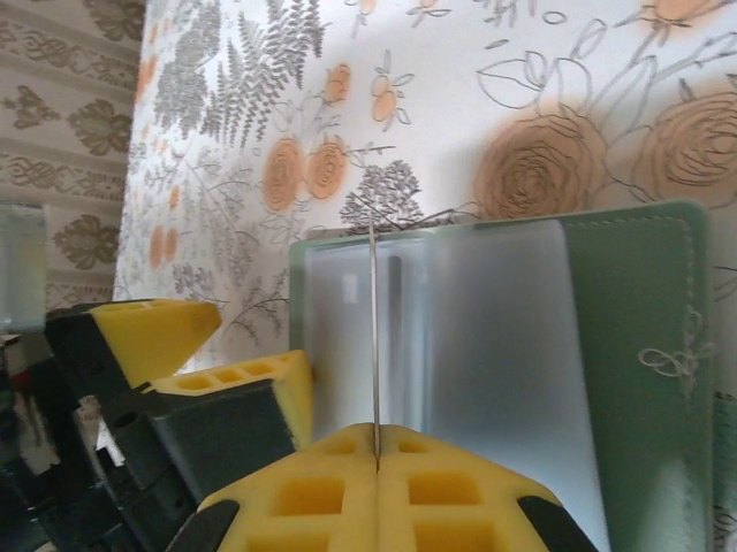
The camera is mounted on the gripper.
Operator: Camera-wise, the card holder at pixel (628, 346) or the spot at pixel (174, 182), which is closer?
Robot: The card holder at pixel (628, 346).
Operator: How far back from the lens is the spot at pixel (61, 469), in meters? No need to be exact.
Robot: Around 0.15 m.
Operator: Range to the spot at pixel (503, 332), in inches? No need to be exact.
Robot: Around 5 in.
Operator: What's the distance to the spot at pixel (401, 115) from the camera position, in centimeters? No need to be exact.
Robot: Around 17 cm.
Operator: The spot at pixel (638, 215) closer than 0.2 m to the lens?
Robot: Yes.
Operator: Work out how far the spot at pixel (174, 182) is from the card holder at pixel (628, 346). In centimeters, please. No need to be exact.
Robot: Around 36 cm.
